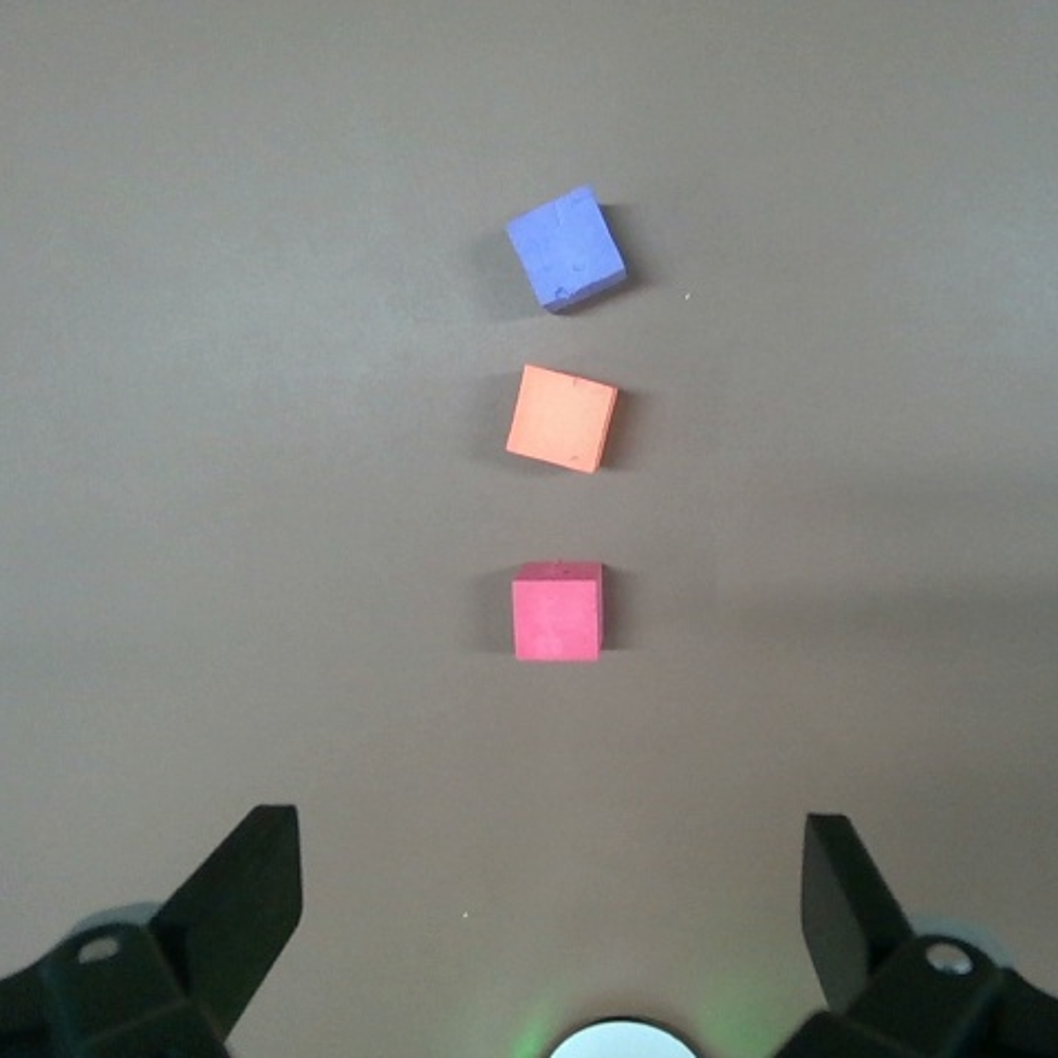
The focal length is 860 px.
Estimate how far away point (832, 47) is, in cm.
58.1
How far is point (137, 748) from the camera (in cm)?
70.2
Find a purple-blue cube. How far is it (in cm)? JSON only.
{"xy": [567, 245], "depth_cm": 55.9}
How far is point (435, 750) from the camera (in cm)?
68.9
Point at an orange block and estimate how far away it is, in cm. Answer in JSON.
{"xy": [563, 417], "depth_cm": 58.5}
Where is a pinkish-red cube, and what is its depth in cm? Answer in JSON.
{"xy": [556, 609], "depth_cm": 60.4}
